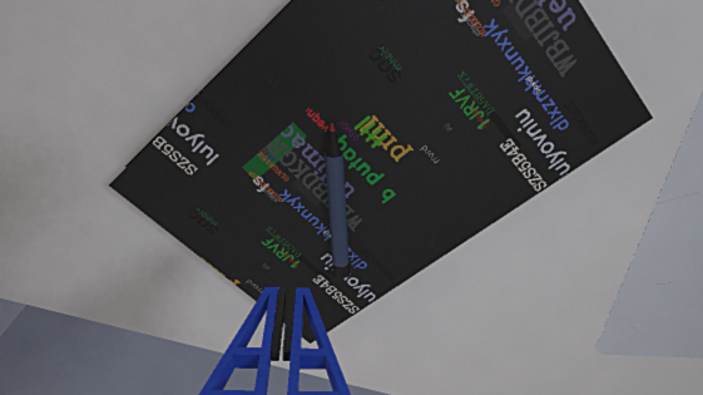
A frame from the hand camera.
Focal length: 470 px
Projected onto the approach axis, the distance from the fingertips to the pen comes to 0.090 meters.
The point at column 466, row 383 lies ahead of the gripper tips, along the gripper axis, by 0.120 meters.
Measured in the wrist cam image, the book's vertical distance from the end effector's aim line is 0.026 meters up.
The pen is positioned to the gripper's right.
